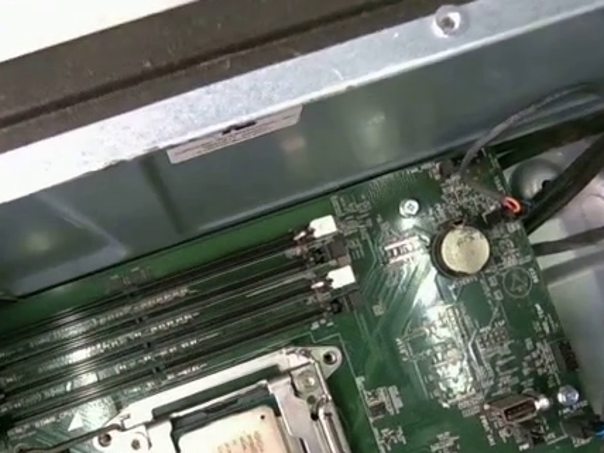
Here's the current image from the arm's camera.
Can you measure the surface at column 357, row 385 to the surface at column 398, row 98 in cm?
12.6

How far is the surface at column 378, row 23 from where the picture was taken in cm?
8.5

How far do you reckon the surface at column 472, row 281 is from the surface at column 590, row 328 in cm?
6.4

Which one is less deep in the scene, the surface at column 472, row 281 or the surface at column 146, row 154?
surface at column 146, row 154

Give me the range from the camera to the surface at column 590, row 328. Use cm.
25.4

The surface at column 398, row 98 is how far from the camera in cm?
14.1

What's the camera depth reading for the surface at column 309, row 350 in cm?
21.9

